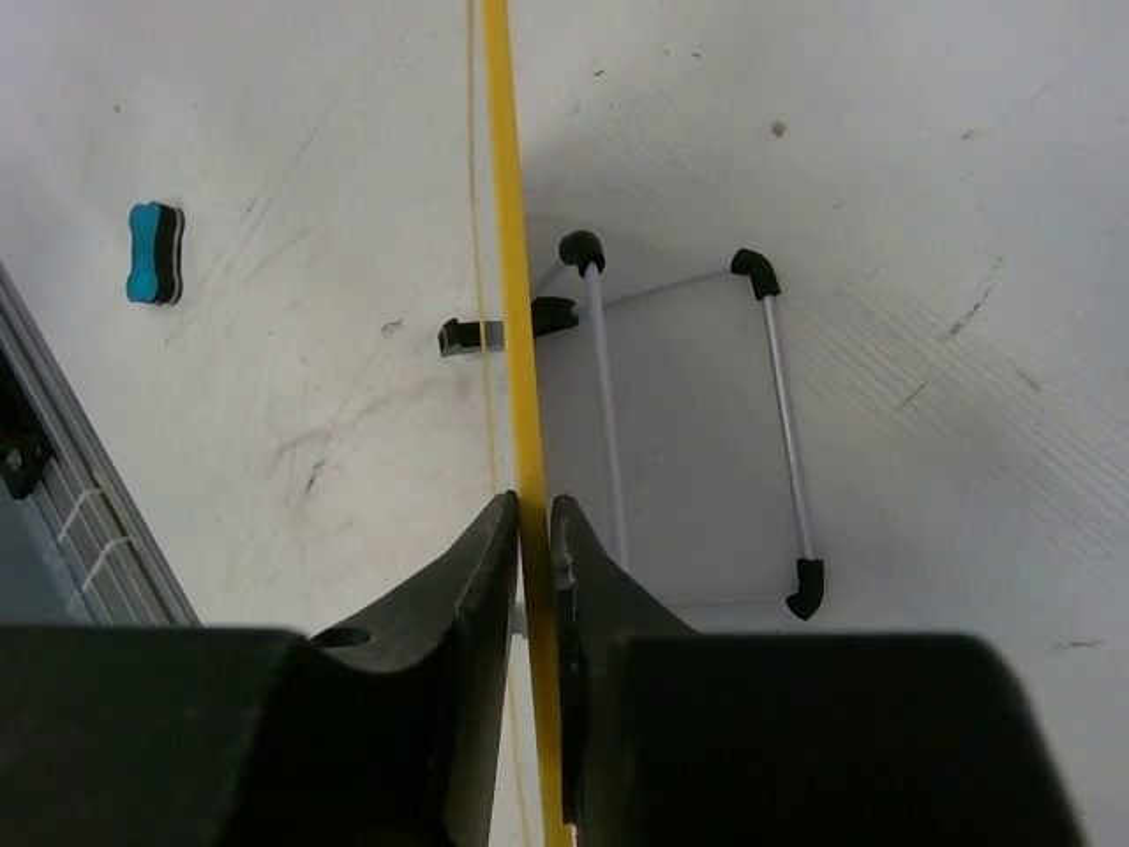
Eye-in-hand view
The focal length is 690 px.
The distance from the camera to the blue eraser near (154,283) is 49.0cm.
